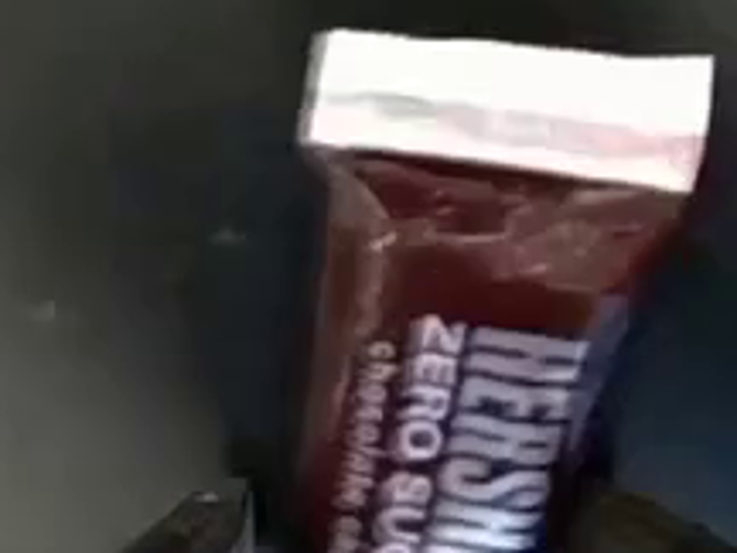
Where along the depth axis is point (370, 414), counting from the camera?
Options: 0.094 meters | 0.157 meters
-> 0.094 meters
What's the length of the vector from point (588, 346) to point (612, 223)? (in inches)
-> 0.4 inches
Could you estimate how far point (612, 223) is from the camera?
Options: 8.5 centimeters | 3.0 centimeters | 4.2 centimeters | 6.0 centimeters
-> 8.5 centimeters
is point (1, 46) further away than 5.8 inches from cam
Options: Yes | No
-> No
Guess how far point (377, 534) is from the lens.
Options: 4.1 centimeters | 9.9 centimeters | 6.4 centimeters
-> 9.9 centimeters
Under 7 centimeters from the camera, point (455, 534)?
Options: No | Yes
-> No
